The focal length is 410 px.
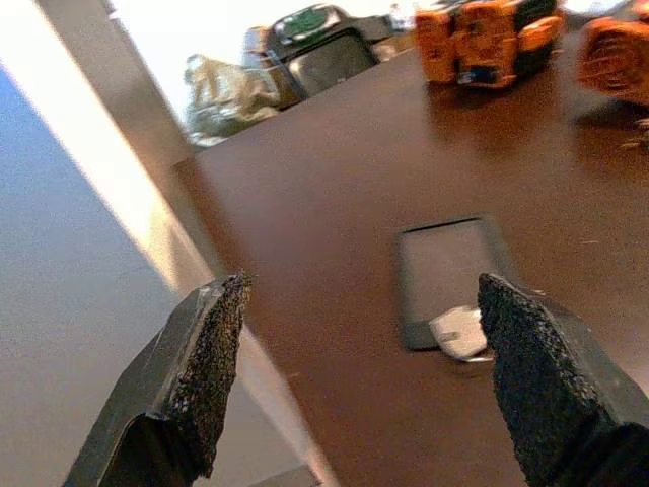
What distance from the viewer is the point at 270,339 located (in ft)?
0.952

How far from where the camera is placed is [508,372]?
93 mm

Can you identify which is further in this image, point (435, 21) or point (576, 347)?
point (435, 21)

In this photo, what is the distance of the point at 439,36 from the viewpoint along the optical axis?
486 millimetres

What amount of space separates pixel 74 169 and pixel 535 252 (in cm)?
40.2

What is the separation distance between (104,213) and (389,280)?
29.9cm

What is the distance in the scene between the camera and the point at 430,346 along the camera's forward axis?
0.767 ft

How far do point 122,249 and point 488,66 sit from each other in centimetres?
44.5

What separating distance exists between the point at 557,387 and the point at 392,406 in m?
0.153

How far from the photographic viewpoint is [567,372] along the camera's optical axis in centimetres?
7.2

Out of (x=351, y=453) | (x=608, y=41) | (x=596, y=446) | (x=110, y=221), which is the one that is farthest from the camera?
(x=110, y=221)

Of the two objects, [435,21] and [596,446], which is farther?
[435,21]

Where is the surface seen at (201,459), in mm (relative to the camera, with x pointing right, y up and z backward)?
(-22, -39, -73)

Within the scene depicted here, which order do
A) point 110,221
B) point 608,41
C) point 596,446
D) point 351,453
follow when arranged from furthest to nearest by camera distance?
1. point 110,221
2. point 608,41
3. point 351,453
4. point 596,446

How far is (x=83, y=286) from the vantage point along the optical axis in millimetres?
442

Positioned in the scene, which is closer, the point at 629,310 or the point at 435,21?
the point at 629,310

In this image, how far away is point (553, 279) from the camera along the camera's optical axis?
0.811 feet

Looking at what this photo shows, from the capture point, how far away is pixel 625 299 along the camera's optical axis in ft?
0.713

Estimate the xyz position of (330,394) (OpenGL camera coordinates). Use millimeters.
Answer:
(3, -89, -234)

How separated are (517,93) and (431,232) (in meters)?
0.244

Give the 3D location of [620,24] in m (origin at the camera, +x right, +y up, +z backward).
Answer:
(0.233, 0.168, -0.323)

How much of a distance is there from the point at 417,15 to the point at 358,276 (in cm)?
36.6

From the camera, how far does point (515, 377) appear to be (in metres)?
0.089
